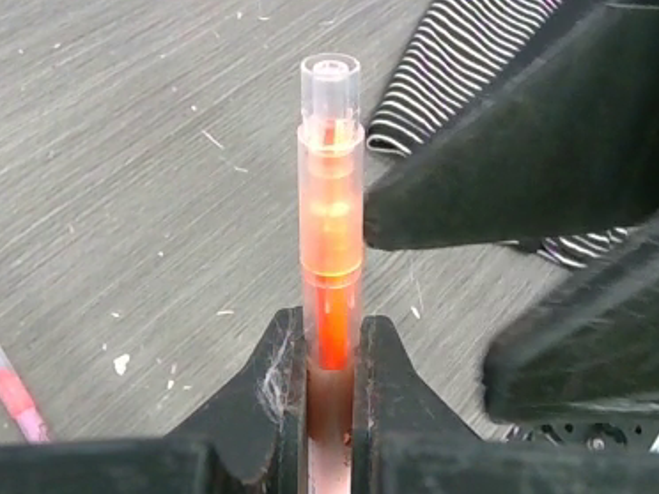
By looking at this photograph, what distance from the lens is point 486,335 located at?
462 millimetres

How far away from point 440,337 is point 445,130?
0.326 metres

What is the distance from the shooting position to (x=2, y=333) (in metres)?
0.359

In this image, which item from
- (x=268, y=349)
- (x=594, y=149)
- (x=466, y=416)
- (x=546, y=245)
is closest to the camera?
(x=268, y=349)

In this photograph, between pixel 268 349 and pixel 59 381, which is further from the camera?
pixel 59 381

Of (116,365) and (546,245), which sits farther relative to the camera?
(546,245)

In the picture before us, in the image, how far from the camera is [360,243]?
0.108 metres

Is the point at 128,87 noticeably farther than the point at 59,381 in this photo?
Yes

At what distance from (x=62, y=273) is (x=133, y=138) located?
96 millimetres

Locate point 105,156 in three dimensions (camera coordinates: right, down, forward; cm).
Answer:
(-13.4, -5.4, 41.5)

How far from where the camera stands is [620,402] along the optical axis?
0.103 metres

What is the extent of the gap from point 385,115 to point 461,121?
13.86 inches

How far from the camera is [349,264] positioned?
4.23 inches

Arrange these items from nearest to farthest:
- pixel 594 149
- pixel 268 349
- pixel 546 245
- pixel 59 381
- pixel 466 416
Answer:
pixel 268 349, pixel 594 149, pixel 59 381, pixel 466 416, pixel 546 245

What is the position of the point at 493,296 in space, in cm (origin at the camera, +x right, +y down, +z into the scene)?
(11.2, 3.4, 47.6)

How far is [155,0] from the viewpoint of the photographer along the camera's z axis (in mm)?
467

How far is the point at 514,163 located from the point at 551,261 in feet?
1.253

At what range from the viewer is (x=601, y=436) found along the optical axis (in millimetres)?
448

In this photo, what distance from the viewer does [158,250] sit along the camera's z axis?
1.329 feet

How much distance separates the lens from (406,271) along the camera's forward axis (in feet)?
1.505

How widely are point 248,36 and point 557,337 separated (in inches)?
16.93

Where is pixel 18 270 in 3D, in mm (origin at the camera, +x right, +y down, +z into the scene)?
(-168, 12, 374)

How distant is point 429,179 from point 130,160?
0.316 m
